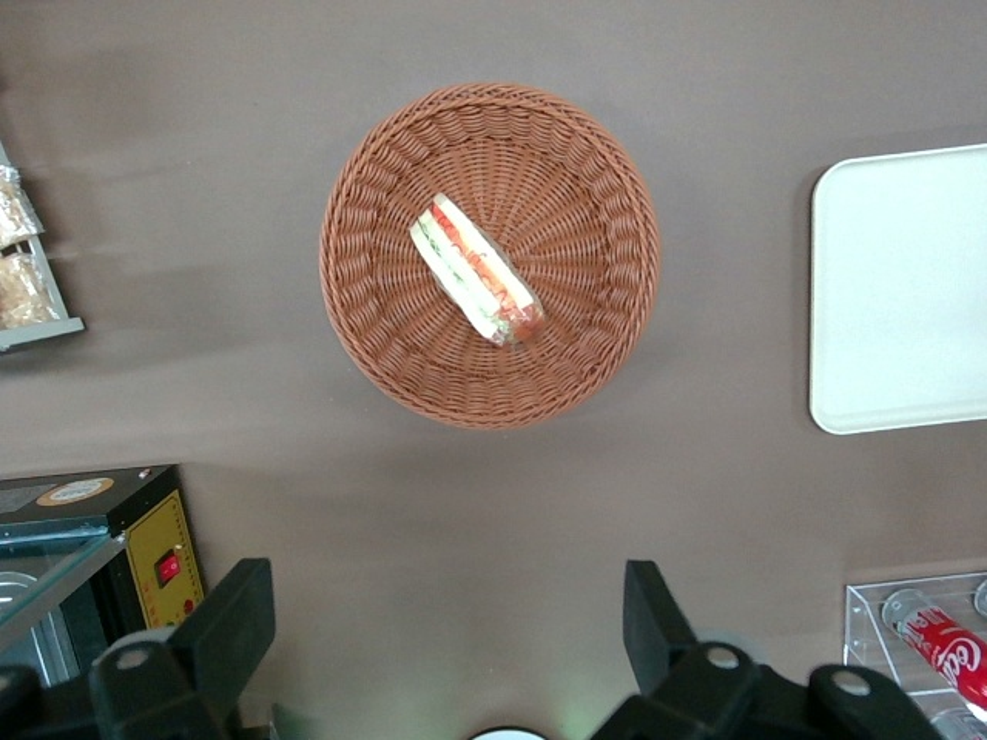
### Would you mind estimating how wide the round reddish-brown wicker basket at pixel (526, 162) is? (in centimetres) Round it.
Roughly 29 cm.

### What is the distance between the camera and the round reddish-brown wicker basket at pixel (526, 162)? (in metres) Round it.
Somewhere near 0.54 m.

